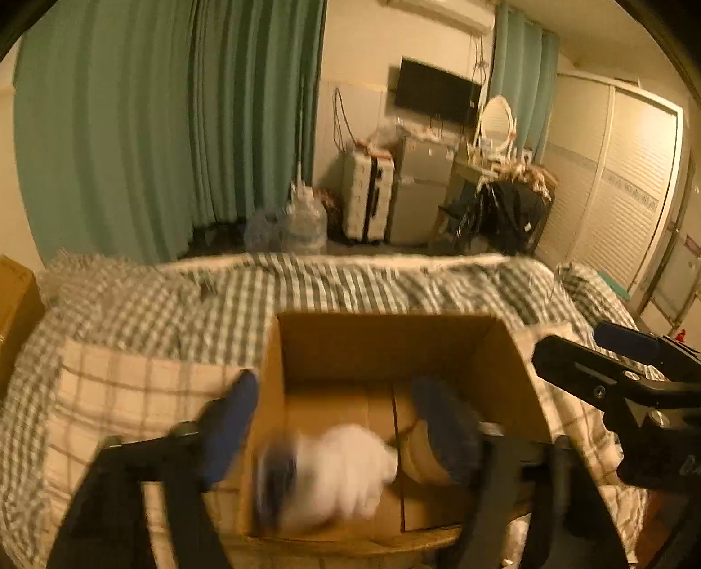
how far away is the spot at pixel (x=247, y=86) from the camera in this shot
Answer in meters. roughly 1.50 m
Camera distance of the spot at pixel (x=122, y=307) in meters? roughly 0.28 m
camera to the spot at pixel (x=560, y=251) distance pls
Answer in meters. roughly 2.07 m
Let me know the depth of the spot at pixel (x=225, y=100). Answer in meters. roughly 1.52 m
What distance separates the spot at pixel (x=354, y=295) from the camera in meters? roughly 0.40 m
